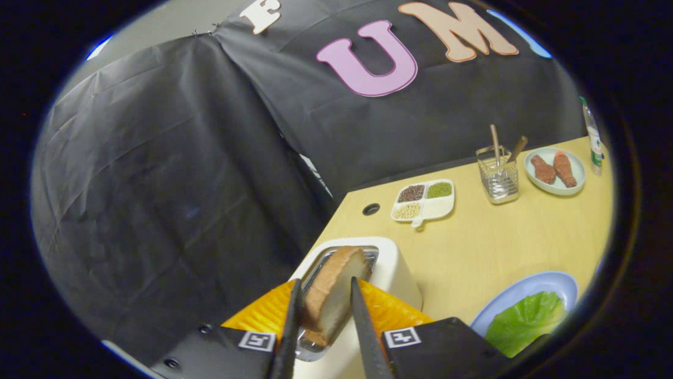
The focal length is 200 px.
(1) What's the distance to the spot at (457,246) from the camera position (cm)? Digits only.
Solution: 32.6
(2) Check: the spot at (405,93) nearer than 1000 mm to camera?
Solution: Yes.
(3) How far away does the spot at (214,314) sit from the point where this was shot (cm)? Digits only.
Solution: 44.6
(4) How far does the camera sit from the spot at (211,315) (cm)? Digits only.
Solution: 43.7
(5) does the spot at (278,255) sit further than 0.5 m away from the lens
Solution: Yes.
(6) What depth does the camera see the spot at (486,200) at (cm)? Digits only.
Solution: 39.0
